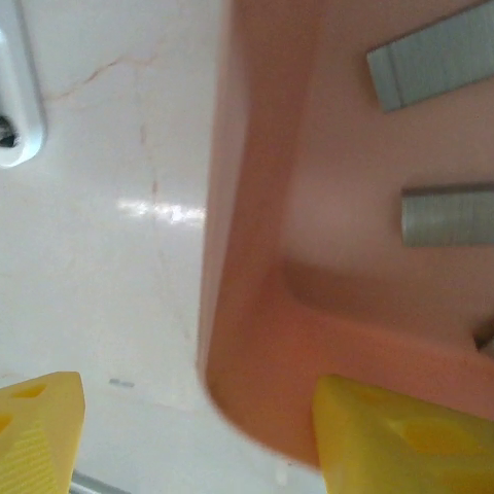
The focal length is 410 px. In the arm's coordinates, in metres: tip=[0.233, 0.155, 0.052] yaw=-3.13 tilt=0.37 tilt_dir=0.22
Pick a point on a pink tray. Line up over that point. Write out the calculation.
Pink tray: at (256, 340)
Spot straight below the gripper: (244, 291)
Error right in the picture ≈ 0.008 m
Error up in the picture ≈ -0.001 m
Picture right, in the arm's axes = (cos(yaw), sin(yaw)) = (cos(-3.13), sin(-3.13)) = (-1.000, -0.012)
Picture up, in the arm's axes = (-sin(yaw), cos(yaw)) = (0.012, -1.000)
Move = error right * picture right + error up * picture up = 0.008 * (-1.000, -0.012) + (-0.001) * (0.012, -1.000) = (-0.008, 0.001) m
Goal = tip + move = (0.233, 0.155) + (-0.008, 0.001) = (0.225, 0.156) m
Distance to move = sqrt((-0.008)^2 + 0.001^2) = 0.008 m
Lined up to begin with (within 0.02 m)? 0.008 < 0.02, so yes
